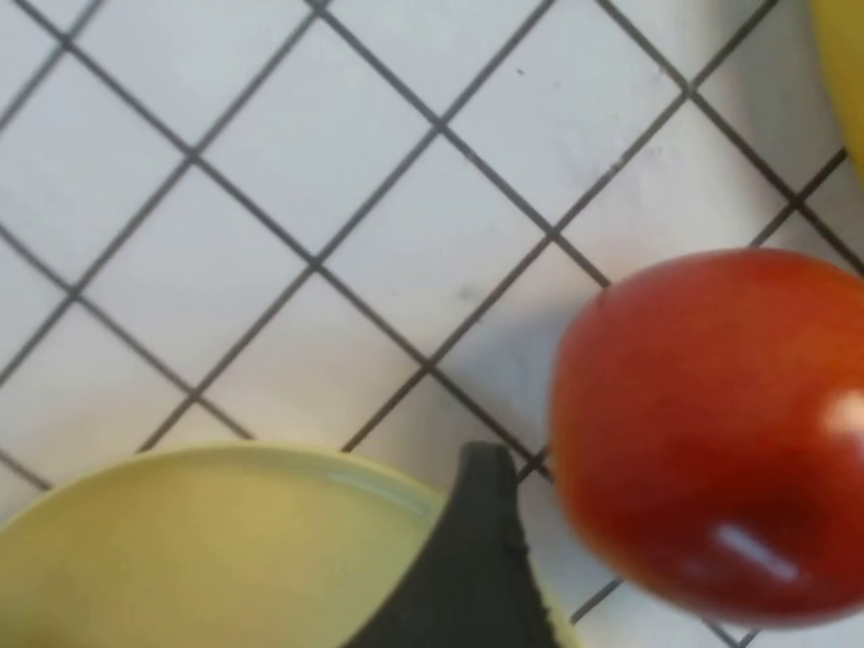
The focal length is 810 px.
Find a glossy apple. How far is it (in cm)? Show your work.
Pixel: (709, 388)
Opposite edges: (707, 254), (707, 613)
Span in pixels = 613 - 254 = 359 px
Physical span ≈ 6.7 cm
Depth = focal length · physical span / span in pixels = 810 · 6.7 / 359 = 15.1 cm
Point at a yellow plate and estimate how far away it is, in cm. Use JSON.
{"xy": [257, 546], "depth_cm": 22.4}
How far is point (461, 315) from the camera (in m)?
0.213
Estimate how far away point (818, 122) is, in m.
0.200
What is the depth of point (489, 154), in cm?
20.4
